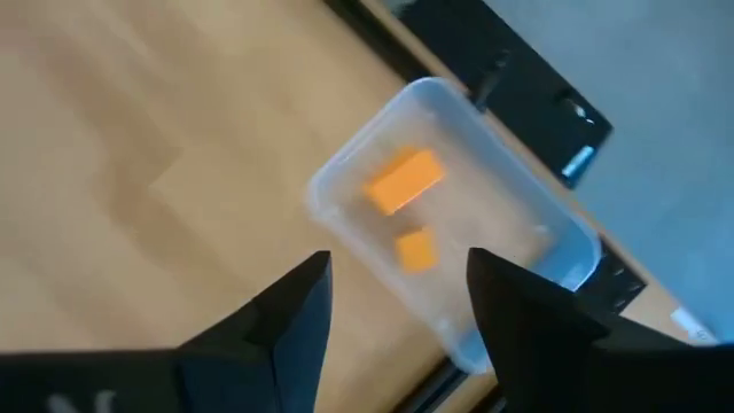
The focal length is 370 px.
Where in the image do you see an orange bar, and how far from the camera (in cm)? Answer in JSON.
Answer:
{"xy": [403, 181], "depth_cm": 31.8}

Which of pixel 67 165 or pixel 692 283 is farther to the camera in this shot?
pixel 692 283

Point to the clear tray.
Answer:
(551, 248)

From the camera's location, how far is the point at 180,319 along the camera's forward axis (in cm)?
35.1

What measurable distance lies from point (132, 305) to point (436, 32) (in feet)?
2.147

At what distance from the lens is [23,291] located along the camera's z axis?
13.71 inches

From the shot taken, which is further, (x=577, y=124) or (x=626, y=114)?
(x=626, y=114)

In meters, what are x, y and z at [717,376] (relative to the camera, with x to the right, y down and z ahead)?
(0.038, 0.018, 0.040)

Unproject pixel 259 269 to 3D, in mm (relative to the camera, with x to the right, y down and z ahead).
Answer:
(-100, 59, 352)

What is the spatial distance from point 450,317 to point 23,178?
1.398 ft

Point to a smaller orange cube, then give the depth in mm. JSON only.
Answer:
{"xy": [414, 248], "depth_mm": 318}

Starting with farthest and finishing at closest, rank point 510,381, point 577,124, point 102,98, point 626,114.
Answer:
point 626,114
point 577,124
point 102,98
point 510,381

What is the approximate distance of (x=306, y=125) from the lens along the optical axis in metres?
0.349

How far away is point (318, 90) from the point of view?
349mm

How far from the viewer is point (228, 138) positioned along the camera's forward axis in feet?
1.143

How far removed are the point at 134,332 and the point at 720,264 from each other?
1664mm

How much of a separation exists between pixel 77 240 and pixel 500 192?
405mm

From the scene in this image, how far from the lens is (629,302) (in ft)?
1.117

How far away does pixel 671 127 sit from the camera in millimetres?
1209

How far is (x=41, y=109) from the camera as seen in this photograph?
345 mm
